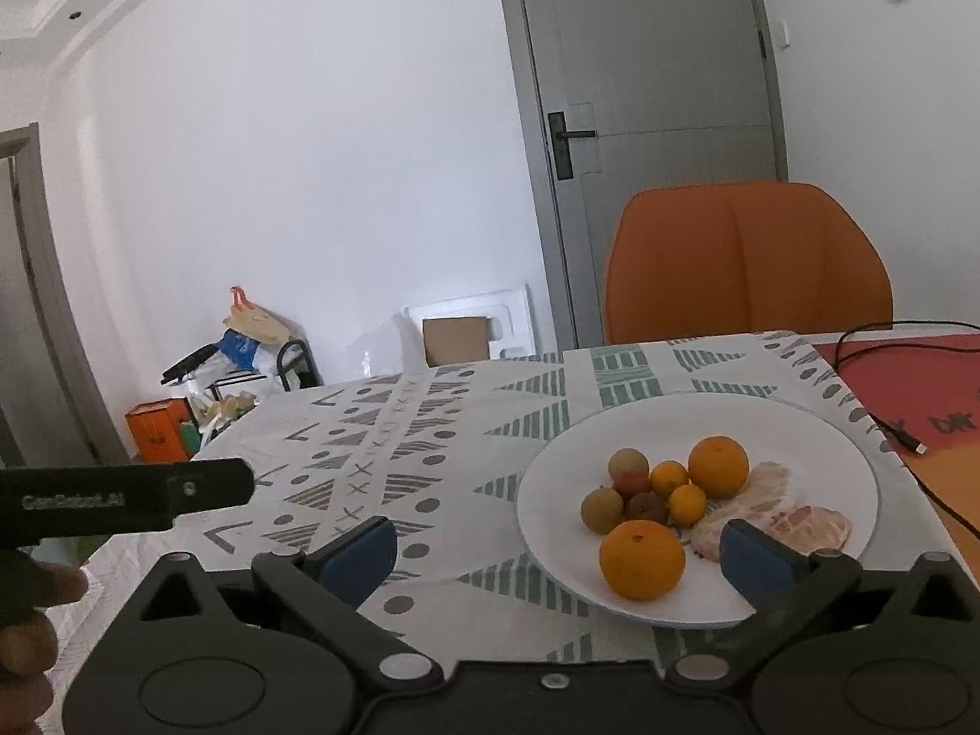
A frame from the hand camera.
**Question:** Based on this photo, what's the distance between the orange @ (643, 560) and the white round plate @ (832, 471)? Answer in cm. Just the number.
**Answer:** 13.4

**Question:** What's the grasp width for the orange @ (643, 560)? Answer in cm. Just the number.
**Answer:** 4.0

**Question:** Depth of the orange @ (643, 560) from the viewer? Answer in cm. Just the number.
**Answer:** 23.2

